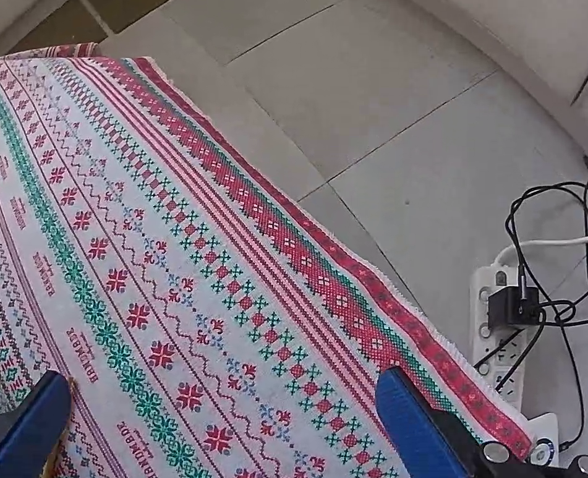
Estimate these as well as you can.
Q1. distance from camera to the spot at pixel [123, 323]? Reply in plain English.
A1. Along the camera's viewing axis, the spot at pixel [123, 323] is 0.207 m out.

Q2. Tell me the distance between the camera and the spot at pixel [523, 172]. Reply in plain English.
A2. Seen from the camera, the spot at pixel [523, 172] lies at a depth of 0.466 m.

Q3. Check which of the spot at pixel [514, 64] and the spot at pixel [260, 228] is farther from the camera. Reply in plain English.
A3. Between the spot at pixel [514, 64] and the spot at pixel [260, 228], the more distant from the lens is the spot at pixel [514, 64].

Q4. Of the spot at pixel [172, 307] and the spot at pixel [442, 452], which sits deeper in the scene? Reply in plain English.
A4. Of the spot at pixel [172, 307] and the spot at pixel [442, 452], the one sitting further away is the spot at pixel [172, 307].

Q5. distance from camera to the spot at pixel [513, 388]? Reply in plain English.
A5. The camera is separated from the spot at pixel [513, 388] by 0.356 m.

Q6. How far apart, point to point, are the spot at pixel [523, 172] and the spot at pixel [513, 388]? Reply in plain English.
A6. The direct distance between the spot at pixel [523, 172] and the spot at pixel [513, 388] works out to 0.288 m.

